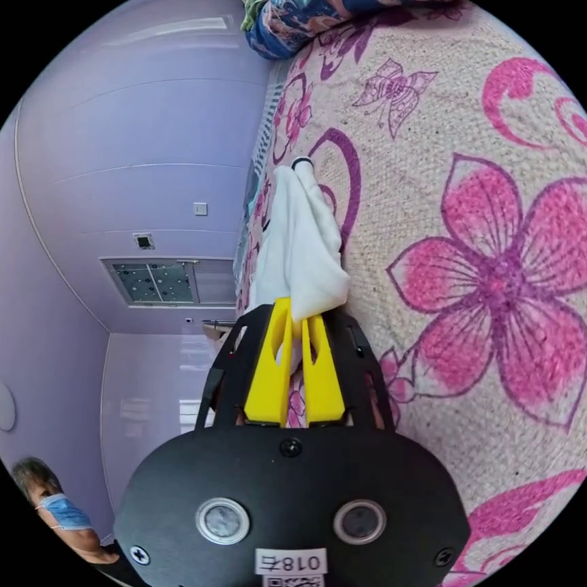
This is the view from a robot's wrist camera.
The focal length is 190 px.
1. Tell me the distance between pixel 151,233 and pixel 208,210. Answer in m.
0.51 m
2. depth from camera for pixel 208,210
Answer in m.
1.20 m
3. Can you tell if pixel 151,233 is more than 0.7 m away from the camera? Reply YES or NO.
YES
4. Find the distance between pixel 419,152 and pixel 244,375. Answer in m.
0.15 m
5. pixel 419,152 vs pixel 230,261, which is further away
pixel 230,261
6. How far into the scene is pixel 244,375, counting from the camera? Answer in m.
0.07 m
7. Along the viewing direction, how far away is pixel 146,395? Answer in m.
1.86 m
